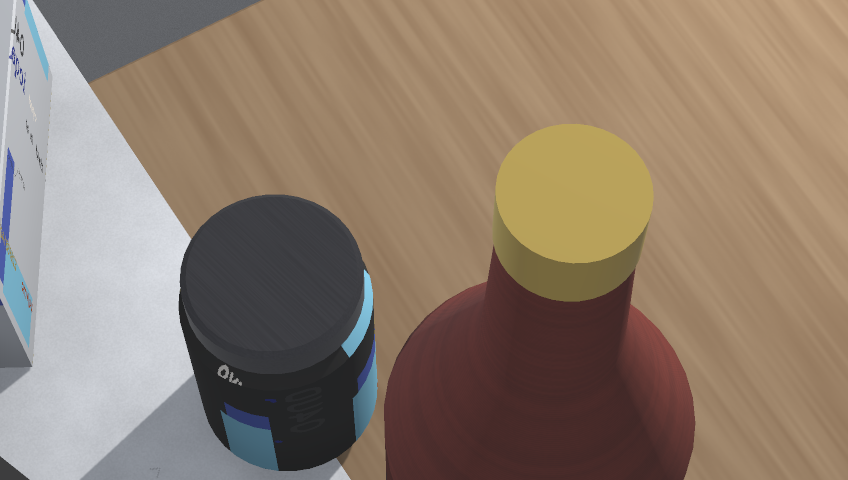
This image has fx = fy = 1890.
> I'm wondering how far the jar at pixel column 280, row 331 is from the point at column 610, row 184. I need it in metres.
0.224
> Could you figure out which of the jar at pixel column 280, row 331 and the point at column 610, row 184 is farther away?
jar at pixel column 280, row 331
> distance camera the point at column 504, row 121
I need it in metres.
0.714
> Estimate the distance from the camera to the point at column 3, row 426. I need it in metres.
0.656
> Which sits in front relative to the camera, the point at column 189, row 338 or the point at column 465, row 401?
point at column 465, row 401
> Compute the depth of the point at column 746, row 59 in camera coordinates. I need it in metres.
0.727
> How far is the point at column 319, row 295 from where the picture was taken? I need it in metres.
0.570
